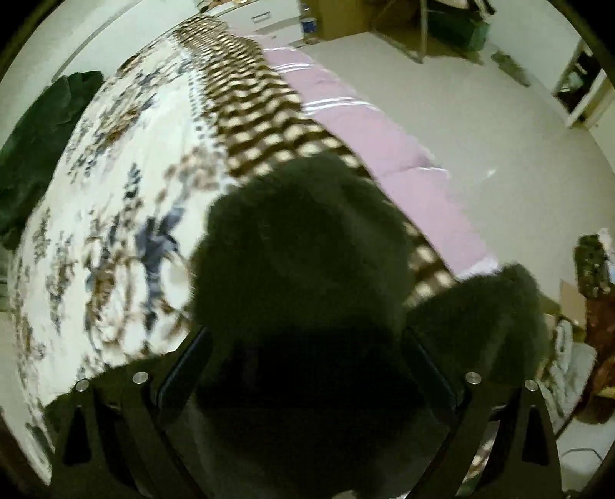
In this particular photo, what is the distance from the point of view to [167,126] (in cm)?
8.9

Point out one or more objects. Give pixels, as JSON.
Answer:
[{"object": "pants", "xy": [300, 261]}]
